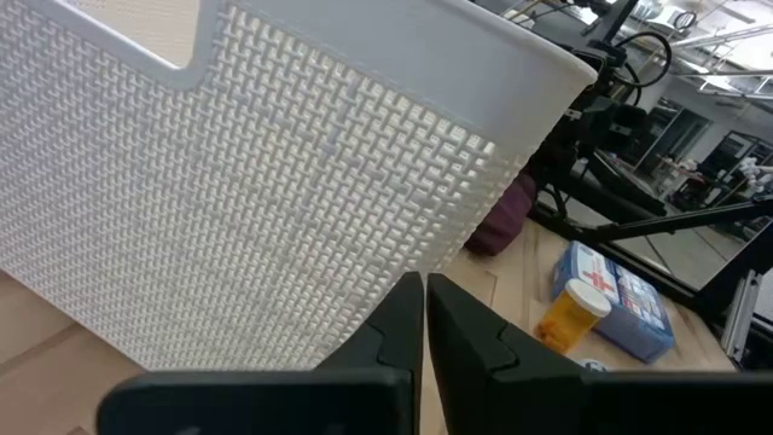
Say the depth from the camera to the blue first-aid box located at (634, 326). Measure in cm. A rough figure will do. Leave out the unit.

43

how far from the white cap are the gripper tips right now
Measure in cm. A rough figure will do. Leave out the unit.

32

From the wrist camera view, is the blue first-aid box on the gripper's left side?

no

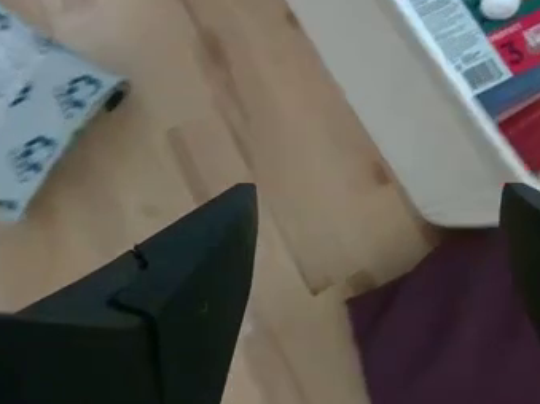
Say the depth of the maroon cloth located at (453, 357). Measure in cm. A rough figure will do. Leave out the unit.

29

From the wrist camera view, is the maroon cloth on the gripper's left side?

no

